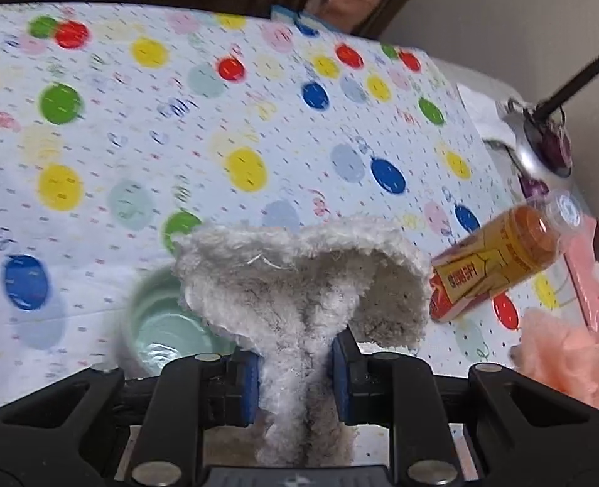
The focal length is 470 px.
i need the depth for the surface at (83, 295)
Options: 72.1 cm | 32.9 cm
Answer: 32.9 cm
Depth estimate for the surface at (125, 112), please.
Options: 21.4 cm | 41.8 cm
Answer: 41.8 cm
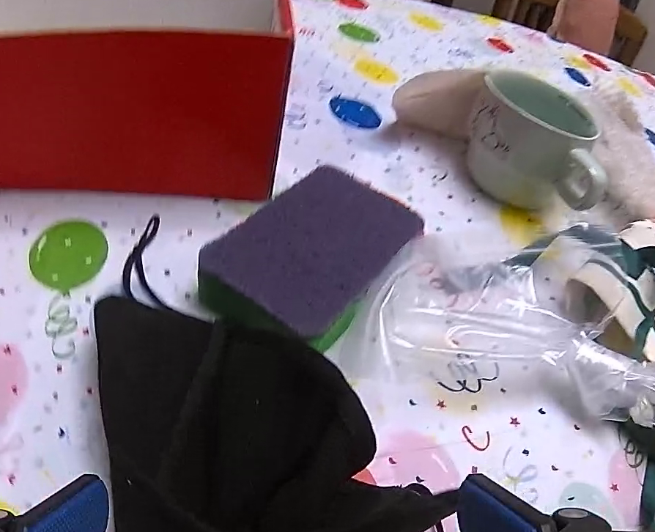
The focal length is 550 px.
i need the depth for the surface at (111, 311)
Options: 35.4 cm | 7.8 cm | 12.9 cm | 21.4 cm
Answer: 21.4 cm
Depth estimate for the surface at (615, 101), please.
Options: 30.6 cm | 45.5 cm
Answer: 45.5 cm
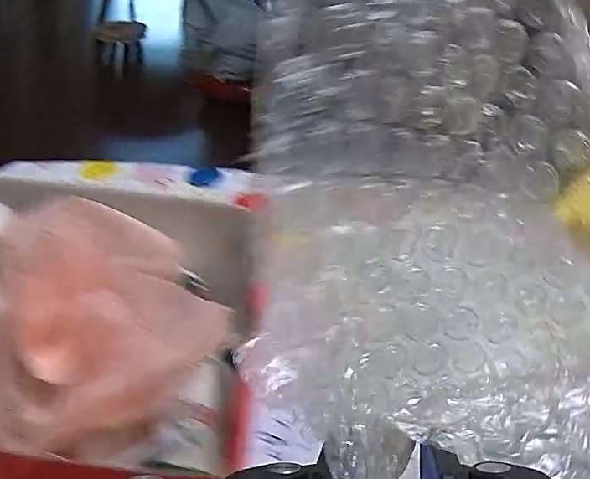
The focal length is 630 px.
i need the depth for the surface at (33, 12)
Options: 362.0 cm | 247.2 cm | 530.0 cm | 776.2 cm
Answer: 362.0 cm
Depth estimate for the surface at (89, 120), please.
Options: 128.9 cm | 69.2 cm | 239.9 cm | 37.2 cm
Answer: 239.9 cm
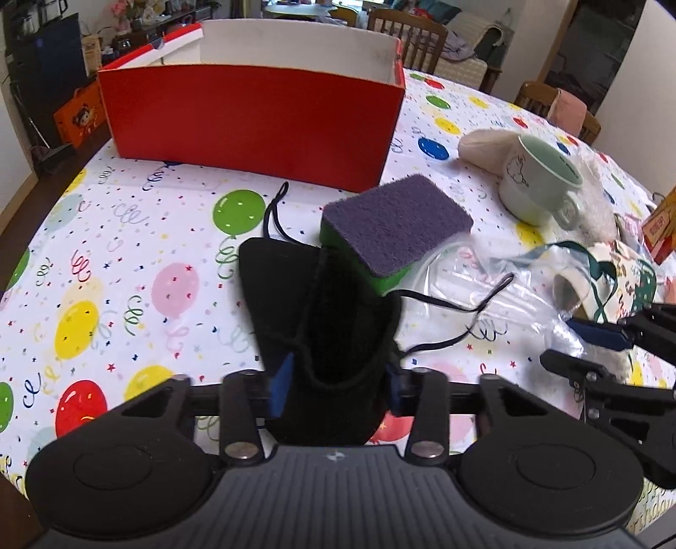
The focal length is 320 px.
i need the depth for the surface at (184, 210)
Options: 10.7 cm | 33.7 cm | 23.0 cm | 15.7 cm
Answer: 23.0 cm
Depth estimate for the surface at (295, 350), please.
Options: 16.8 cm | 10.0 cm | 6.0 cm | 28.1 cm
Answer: 16.8 cm
